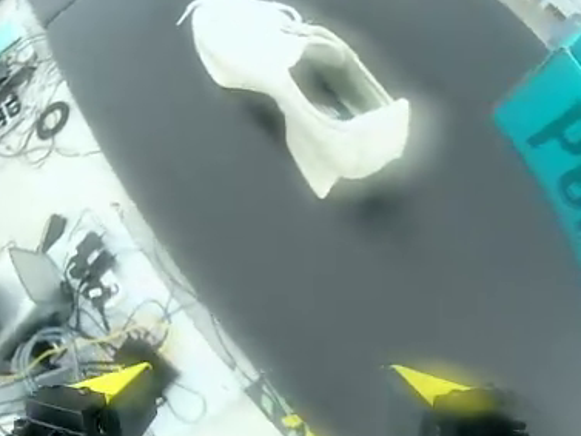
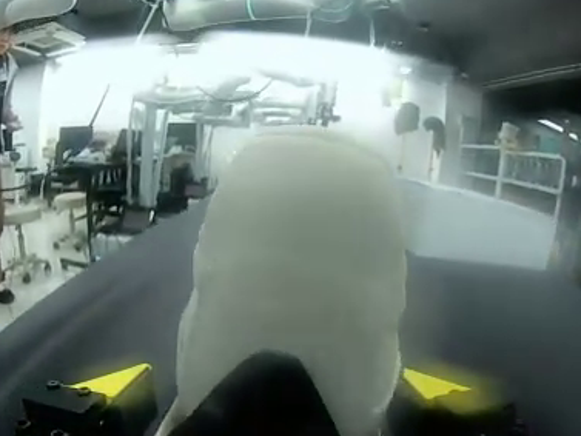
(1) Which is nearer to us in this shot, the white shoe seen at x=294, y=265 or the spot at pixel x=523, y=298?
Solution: That's the white shoe seen at x=294, y=265.
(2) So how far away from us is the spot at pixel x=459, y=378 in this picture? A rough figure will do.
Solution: Somewhere near 17 cm.
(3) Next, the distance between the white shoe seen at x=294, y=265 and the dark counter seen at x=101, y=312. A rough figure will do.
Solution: 19 cm or so.
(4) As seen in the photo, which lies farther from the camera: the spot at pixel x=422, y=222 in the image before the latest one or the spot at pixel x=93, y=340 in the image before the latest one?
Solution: The farther one is the spot at pixel x=93, y=340 in the image before the latest one.
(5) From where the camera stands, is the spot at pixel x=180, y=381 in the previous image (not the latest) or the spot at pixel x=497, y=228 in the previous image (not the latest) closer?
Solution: Looks like the spot at pixel x=497, y=228 in the previous image (not the latest).
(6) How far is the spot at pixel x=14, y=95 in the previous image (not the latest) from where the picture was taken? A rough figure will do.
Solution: Roughly 117 cm.
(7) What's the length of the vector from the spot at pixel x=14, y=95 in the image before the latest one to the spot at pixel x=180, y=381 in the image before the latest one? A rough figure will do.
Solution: Just about 166 cm.
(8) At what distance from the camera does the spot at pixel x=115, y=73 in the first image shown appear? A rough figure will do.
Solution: Maybe 35 cm.
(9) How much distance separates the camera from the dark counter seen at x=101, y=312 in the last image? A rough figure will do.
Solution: The camera is 20 cm from the dark counter seen at x=101, y=312 in the last image.
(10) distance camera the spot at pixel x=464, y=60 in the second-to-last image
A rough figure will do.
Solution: It's about 37 cm away.
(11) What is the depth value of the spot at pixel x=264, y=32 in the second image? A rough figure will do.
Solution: Roughly 411 cm from the viewpoint.
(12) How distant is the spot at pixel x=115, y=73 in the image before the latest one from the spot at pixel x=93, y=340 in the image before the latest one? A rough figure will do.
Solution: Approximately 84 cm.
